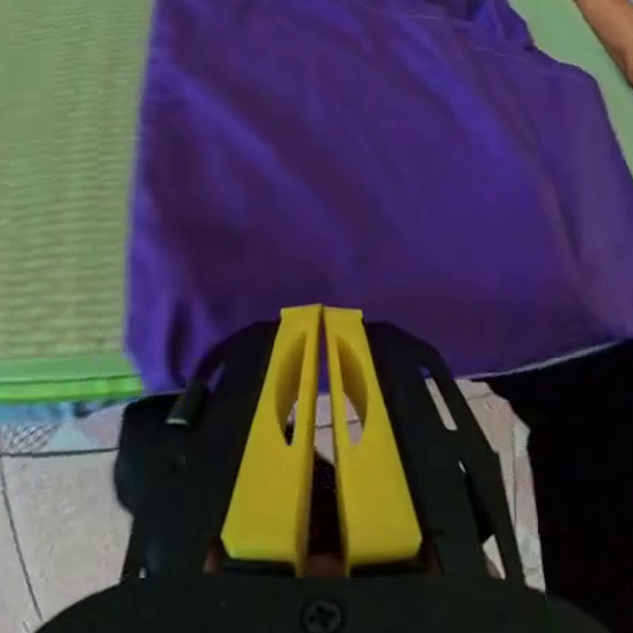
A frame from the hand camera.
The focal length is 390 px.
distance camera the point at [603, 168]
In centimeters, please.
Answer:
It's 58.7 cm away.
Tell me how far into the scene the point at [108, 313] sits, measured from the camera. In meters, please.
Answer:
Estimated at 0.319 m.
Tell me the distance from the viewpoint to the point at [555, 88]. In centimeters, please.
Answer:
It's 58.1 cm away.
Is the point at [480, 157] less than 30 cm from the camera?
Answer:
no
